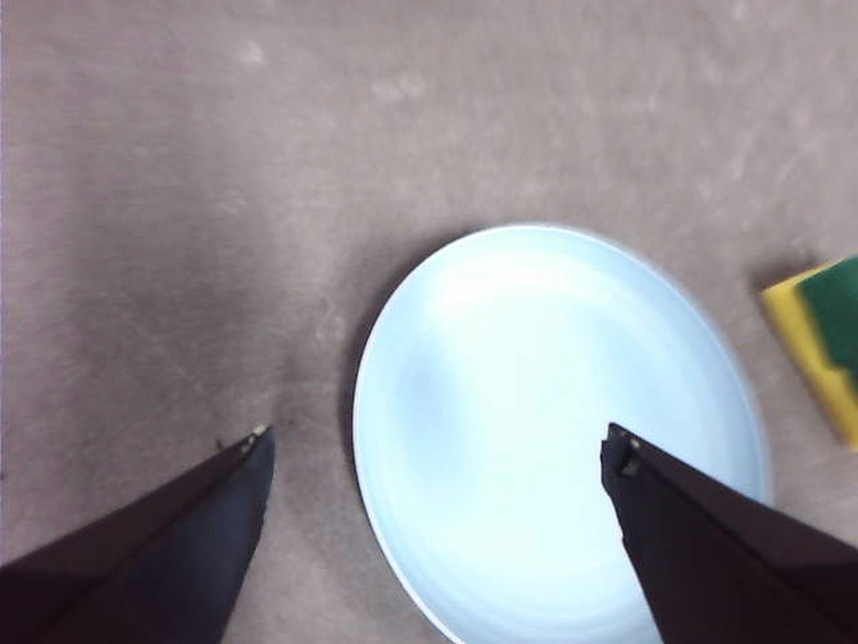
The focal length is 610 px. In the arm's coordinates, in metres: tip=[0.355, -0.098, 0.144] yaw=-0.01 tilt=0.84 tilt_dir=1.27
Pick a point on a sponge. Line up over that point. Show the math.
Sponge: at (811, 307)
Going straight down, the gripper lands at: (340, 522)
Gap right in the picture ≈ 0.270 m
Gap up in the picture ≈ 0.128 m
Picture right, in the arm's axes = (cos(yaw), sin(yaw)) = (cos(-0.01), sin(-0.01)) = (1.000, -0.010)
Picture up, in the arm's axes = (-sin(yaw), cos(yaw)) = (0.010, 1.000)
Move = gap right × picture right + gap up × picture up = 0.270 × (1.000, -0.010) + 0.128 × (0.010, 1.000) = (0.271, 0.125) m
Target = tip + move = (0.355, -0.098) + (0.271, 0.125) = (0.626, 0.027) m
Length of the move = √(0.271² + 0.125²) = 0.298 m
Lined up already (within 0.02 m)? 0.298 ≥ 0.02, so no
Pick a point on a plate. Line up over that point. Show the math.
Plate: at (528, 336)
Going straight down, the gripper lands at: (340, 522)
Gap right in the picture ≈ 0.087 m
Gap up in the picture ≈ 0.091 m
Picture right, in the arm's axes = (cos(yaw), sin(yaw)) = (cos(-0.01), sin(-0.01)) = (1.000, -0.010)
Picture up, in the arm's axes = (-sin(yaw), cos(yaw)) = (0.010, 1.000)
Move = gap right × picture right + gap up × picture up = 0.087 × (1.000, -0.010) + 0.091 × (0.010, 1.000) = (0.088, 0.090) m
Target = tip + move = (0.355, -0.098) + (0.088, 0.090) = (0.443, -0.008) m
Length of the move = √(0.088² + 0.090²) = 0.126 m
Lined up already (within 0.02 m)? 0.126 ≥ 0.02, so no
